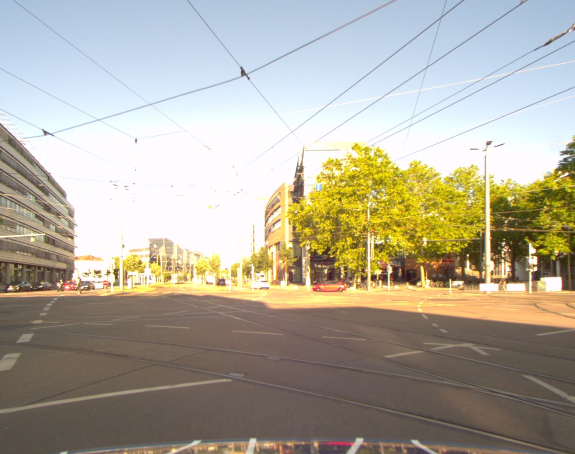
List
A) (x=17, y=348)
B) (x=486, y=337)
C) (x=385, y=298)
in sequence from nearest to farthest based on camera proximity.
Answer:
(x=17, y=348) → (x=486, y=337) → (x=385, y=298)

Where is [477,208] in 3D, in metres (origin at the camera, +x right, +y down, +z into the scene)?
(28.52, -2.39, 52.85)

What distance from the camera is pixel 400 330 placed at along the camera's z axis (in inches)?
394

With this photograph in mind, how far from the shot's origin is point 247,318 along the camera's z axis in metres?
12.8

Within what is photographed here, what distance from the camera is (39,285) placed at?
43173 mm

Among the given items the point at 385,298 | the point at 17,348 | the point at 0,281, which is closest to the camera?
the point at 17,348

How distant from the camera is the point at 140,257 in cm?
5007

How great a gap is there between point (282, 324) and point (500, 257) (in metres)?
68.2

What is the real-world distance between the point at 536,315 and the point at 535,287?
83.3ft

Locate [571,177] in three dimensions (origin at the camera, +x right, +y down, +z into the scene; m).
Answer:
(32.58, -5.18, 42.01)

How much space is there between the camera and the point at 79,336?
8.13m

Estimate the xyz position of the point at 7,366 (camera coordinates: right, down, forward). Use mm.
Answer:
(-5369, 2624, 5135)

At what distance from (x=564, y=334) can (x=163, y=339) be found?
448 inches

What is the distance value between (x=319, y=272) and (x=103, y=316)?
6073 cm

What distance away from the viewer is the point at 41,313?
13644 millimetres

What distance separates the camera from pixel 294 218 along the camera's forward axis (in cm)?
4933

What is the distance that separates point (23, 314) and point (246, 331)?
11.8 meters

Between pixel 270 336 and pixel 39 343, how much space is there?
6.17m

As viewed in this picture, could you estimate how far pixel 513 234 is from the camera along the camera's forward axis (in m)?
53.7

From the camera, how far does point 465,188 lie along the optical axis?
2212 inches

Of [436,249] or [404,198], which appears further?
[436,249]

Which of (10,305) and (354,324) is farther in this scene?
(10,305)
